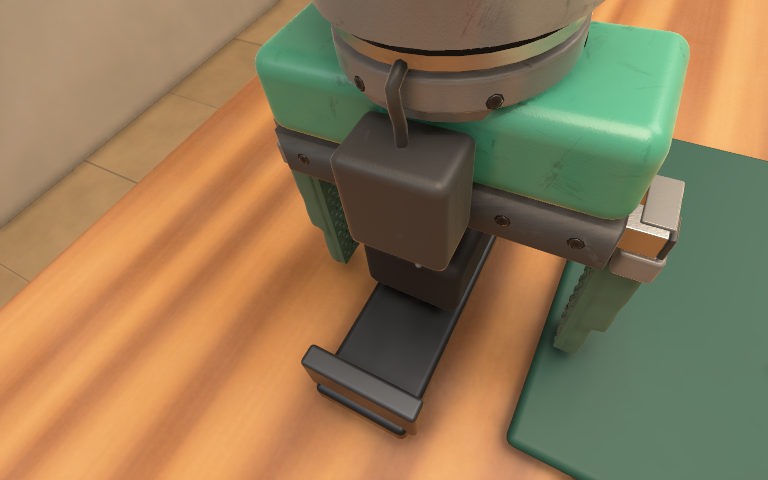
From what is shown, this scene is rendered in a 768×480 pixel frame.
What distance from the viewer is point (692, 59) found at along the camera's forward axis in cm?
33.8

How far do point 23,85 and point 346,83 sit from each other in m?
1.580

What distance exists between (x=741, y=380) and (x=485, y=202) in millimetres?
159

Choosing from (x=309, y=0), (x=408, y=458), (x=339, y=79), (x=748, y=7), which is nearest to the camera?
(x=339, y=79)

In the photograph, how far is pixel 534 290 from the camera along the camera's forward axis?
0.234 metres

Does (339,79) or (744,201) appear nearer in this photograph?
(339,79)

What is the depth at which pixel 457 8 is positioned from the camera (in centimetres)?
7.5

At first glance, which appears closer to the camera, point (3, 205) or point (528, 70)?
point (528, 70)

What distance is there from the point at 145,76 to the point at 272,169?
1.576 metres

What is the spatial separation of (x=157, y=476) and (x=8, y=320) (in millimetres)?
141

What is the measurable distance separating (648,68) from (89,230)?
31.9cm

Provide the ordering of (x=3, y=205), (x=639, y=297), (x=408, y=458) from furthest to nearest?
(x=3, y=205)
(x=639, y=297)
(x=408, y=458)

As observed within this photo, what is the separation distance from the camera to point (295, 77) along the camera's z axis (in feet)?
0.396

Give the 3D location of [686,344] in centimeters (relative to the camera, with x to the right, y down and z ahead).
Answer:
(13.9, 4.8, 19.9)

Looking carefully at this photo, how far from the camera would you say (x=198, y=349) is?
230 mm

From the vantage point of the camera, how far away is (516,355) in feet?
0.704

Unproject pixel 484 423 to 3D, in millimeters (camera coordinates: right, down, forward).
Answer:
(46, 84, 198)

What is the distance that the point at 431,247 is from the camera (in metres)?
0.114

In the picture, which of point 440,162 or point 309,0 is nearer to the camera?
point 440,162

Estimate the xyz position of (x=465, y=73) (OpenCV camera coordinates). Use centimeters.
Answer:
(1.7, -3.5, 9.0)

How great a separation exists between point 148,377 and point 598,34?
0.800ft

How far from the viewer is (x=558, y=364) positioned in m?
0.199

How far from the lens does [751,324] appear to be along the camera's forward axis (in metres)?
0.202
